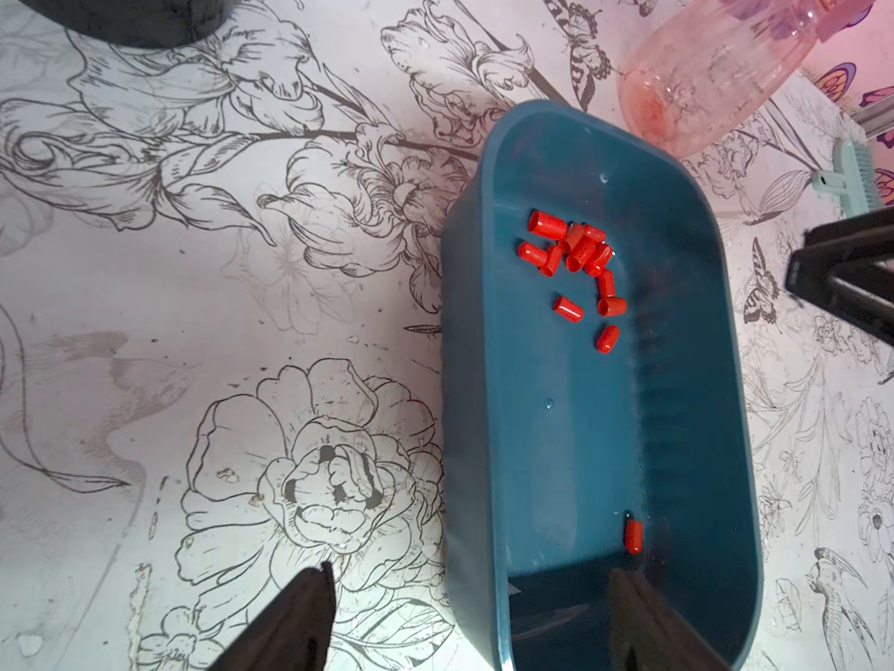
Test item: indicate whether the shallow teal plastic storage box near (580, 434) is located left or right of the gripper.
right

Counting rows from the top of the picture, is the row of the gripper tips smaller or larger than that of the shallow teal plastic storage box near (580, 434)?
larger

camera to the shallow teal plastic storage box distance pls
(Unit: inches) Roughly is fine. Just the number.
10

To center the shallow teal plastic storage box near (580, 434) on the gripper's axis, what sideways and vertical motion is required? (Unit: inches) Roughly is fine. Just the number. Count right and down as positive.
(3, 2)

